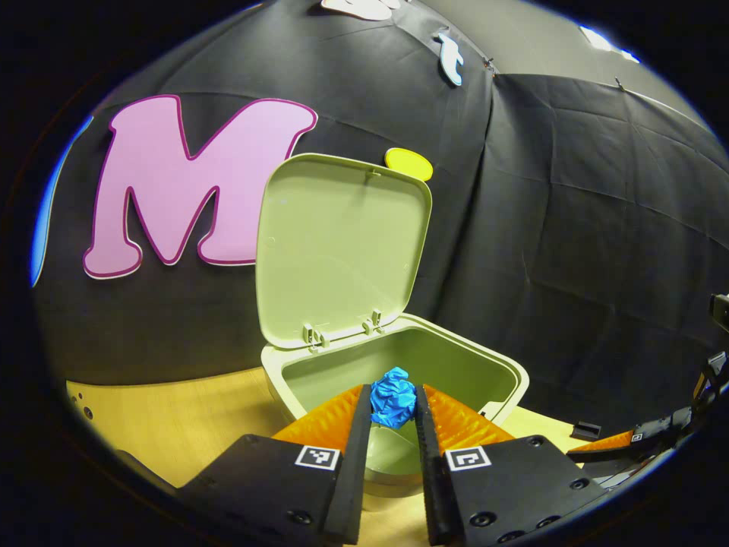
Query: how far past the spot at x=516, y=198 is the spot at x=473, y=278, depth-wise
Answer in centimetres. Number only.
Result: 12.5
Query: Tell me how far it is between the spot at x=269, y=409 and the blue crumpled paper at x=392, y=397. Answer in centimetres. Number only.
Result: 41.5
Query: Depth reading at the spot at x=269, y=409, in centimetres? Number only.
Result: 39.6
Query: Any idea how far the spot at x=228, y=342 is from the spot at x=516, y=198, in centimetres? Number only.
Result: 87.2
